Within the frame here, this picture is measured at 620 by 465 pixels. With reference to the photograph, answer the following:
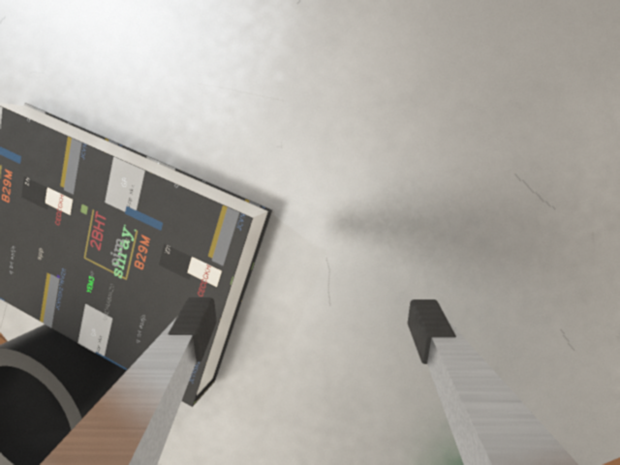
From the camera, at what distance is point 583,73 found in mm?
157

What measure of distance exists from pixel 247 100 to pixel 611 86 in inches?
6.47

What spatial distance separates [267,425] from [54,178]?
195mm

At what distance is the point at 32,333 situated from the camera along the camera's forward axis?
0.788ft

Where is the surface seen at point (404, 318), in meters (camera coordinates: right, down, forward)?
(0.050, 0.046, 0.200)

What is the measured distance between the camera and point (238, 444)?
0.818 feet

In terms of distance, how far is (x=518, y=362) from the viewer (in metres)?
0.189

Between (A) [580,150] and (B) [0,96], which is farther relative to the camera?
(B) [0,96]

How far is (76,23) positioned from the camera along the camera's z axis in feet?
0.716

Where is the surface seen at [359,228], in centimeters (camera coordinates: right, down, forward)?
(2.6, -0.2, 19.7)

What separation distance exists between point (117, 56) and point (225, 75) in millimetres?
69

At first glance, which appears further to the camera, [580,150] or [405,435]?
[405,435]

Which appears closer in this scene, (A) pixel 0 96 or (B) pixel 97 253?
(B) pixel 97 253

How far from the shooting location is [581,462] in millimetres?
190

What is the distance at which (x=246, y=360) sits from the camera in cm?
23.4

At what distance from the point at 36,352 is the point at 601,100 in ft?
1.037

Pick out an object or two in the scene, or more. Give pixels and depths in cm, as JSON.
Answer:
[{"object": "book", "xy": [117, 240], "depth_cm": 20.9}]

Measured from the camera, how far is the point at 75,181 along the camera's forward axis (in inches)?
8.20
